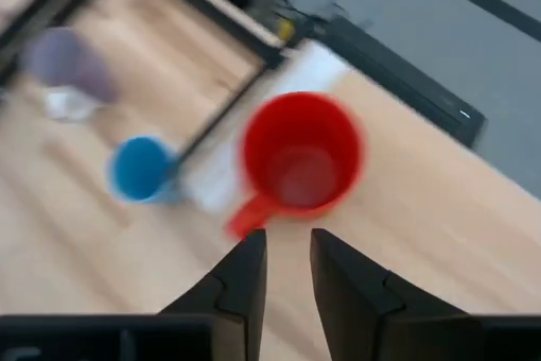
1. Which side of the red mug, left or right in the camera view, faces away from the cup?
right
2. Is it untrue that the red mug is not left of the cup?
no
